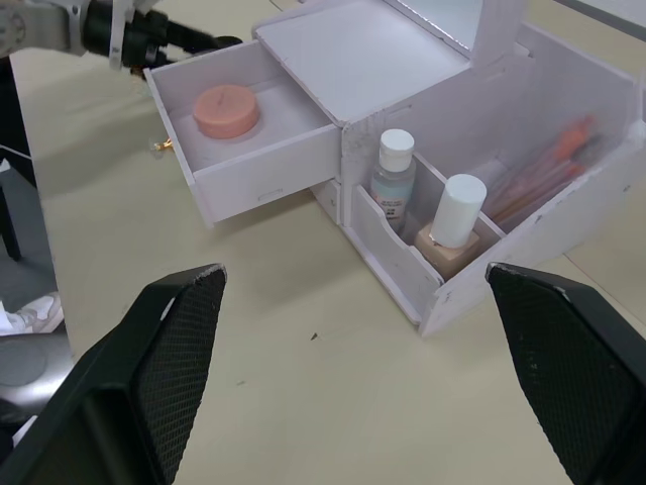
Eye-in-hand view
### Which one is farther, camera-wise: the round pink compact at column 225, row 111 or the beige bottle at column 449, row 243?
round pink compact

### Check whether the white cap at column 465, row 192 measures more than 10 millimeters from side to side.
yes

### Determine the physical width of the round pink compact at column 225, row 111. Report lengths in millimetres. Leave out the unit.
52

